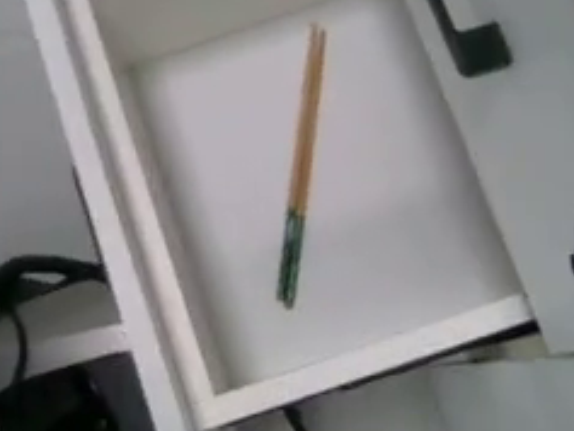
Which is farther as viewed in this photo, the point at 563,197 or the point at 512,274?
the point at 512,274

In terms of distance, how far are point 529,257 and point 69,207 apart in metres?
0.745

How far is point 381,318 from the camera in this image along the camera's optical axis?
2.082 feet

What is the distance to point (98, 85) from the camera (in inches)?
21.13

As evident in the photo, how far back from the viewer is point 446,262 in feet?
2.098

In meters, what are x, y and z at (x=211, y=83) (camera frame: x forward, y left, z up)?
(0.677, 0.067, 0.113)

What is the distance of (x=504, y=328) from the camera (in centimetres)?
49.3

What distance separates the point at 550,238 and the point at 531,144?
4.9 cm

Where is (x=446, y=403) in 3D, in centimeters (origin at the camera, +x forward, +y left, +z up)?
(80.2, -15.7, -18.9)

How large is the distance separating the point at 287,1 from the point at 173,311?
29.3 centimetres

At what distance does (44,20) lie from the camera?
50.6cm

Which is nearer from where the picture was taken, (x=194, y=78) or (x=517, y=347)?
(x=517, y=347)

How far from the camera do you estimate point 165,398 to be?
0.457 meters

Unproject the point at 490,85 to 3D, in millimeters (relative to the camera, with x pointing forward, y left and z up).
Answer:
(405, -100, 65)

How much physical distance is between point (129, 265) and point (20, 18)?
0.755 m

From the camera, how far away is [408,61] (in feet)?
2.194

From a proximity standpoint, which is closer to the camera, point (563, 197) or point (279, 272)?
point (563, 197)

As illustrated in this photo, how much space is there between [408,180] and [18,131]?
0.634m

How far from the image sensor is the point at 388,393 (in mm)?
961

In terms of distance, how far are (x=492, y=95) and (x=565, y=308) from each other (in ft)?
0.371

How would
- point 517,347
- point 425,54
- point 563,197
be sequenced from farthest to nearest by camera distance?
point 425,54
point 517,347
point 563,197

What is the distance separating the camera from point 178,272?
1.731 feet

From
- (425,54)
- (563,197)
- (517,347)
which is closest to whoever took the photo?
(563,197)
